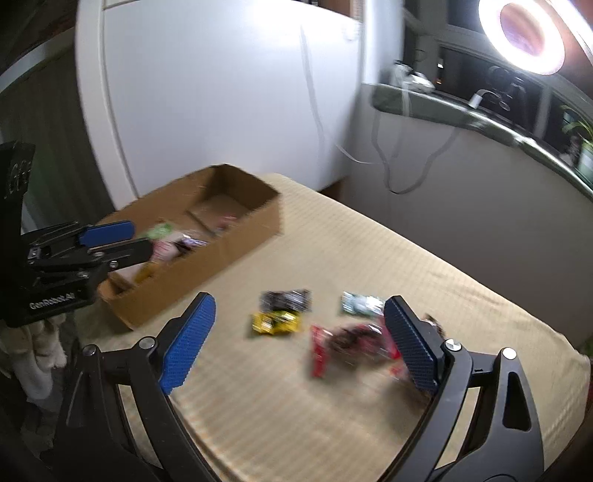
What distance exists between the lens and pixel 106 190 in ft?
0.806

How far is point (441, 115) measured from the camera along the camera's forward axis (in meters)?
0.432

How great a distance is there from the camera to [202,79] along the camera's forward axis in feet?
0.920

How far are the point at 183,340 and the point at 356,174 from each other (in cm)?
72.7

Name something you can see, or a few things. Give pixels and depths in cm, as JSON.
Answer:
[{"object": "yellow packet", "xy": [276, 322], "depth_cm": 21.9}, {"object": "red packet", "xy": [344, 343], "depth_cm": 18.3}, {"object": "white cabinet", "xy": [222, 92], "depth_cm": 32.0}, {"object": "green packet", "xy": [361, 303], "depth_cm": 23.6}, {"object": "open cardboard box", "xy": [237, 237], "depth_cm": 26.0}, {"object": "black packet", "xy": [285, 300], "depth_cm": 23.8}]

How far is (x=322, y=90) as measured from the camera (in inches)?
18.72

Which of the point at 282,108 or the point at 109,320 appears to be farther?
the point at 282,108

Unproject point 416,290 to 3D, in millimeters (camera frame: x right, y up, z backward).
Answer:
(147, -71, -250)

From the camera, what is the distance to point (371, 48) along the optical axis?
48.9cm

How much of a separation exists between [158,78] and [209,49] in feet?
0.316

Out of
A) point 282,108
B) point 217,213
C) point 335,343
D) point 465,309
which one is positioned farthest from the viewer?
point 282,108

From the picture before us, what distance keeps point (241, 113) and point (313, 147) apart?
24.2 centimetres

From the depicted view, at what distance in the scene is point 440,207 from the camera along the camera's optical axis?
55.3 centimetres

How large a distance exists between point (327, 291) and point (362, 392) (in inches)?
4.83

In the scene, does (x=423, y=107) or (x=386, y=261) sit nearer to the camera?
(x=386, y=261)

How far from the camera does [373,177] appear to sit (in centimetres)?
67.6

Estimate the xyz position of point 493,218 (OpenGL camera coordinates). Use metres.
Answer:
(0.520, 0.041, -0.439)

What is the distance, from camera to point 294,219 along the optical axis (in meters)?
0.355
